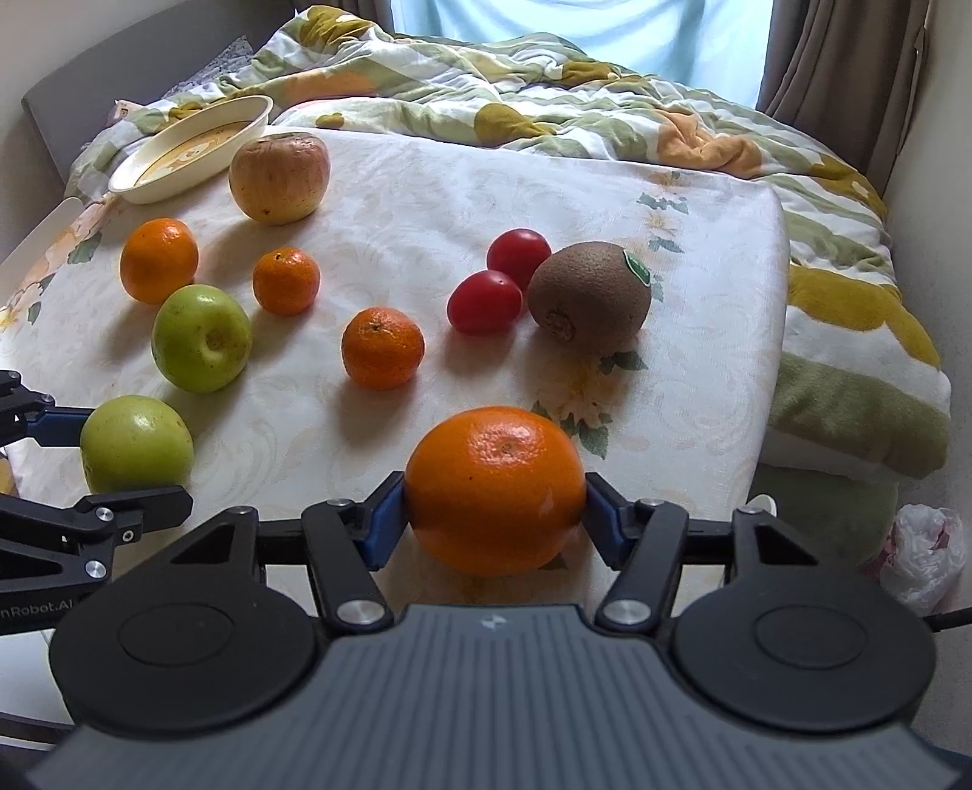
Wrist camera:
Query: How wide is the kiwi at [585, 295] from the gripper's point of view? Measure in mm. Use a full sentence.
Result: A grasp on the kiwi at [585, 295] requires a jaw opening of about 49 millimeters.
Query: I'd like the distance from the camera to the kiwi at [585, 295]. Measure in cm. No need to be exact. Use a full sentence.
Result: Seen from the camera, the kiwi at [585, 295] lies at a depth of 18 centimeters.
